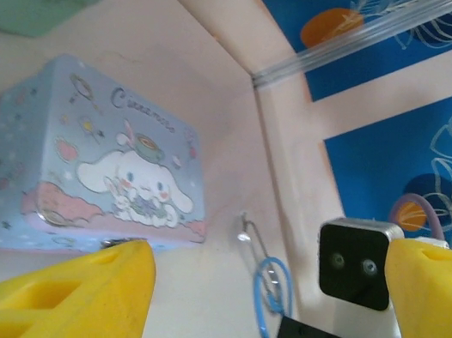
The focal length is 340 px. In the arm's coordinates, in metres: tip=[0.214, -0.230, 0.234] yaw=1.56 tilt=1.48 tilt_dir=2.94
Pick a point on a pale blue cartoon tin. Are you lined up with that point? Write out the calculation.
Pale blue cartoon tin: at (93, 157)
Spot straight below the gripper: left of the picture
Gap right in the picture ≈ 0.012 m
Gap up in the picture ≈ 0.124 m
Picture right, in the arm's axes = (cos(yaw), sin(yaw)) = (cos(1.56), sin(1.56)) = (0.011, 1.000)
Picture up, in the arm's axes = (-sin(yaw), cos(yaw)) = (-1.000, 0.011)
Move = gap right × picture right + gap up × picture up = 0.012 × (0.011, 1.000) + 0.124 × (-1.000, 0.011) = (-0.124, 0.013) m
Target = tip + move = (0.214, -0.230) + (-0.124, 0.013) = (0.090, -0.217) m
Distance to move = √((-0.124)² + 0.013²) = 0.125 m
Lined up (within 0.02 m)? 0.125 ≥ 0.02, so no
